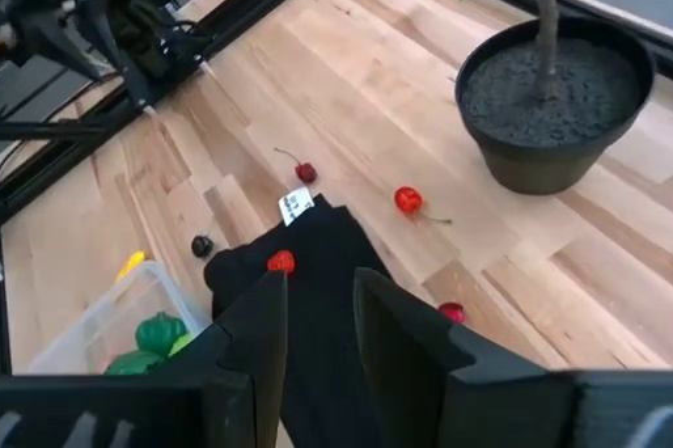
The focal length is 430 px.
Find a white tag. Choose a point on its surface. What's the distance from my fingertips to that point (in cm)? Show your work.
Where the fingertips would meet: at (327, 286), depth ~ 10.9 cm
White tag: at (296, 201), depth ~ 45.9 cm
Ahead = object depth - fingertip depth = 45.9 - 10.9 = 35.0 cm
Right of the fingertips ~ 0.0 cm
Down from the fingertips ~ -3.2 cm
Distance = sqrt(ahead**2 + right**2 + down**2) = sqrt(35.0**2 + 0.0**2 + (-3.2)**2) = 35.1 cm
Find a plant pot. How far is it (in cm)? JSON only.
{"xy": [537, 164], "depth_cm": 29.8}
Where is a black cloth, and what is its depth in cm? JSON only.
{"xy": [327, 414], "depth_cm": 34.3}
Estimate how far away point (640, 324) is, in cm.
29.4
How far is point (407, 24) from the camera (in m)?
0.52
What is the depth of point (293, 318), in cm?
38.3
